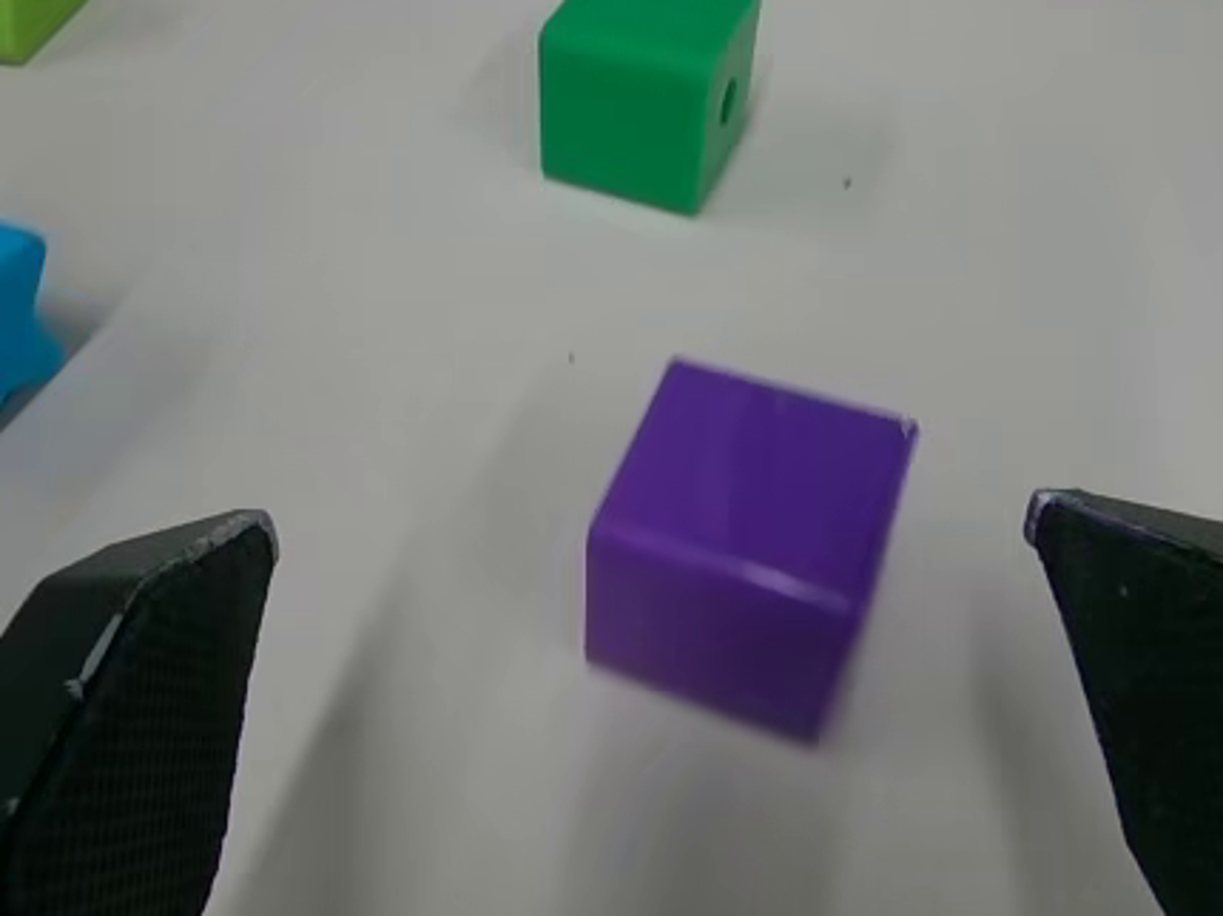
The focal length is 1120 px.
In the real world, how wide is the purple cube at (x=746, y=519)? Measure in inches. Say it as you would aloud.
One inch.
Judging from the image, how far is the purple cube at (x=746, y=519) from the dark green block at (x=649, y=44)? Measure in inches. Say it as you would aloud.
Three inches.
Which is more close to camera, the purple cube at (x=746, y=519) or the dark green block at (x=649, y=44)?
The purple cube.
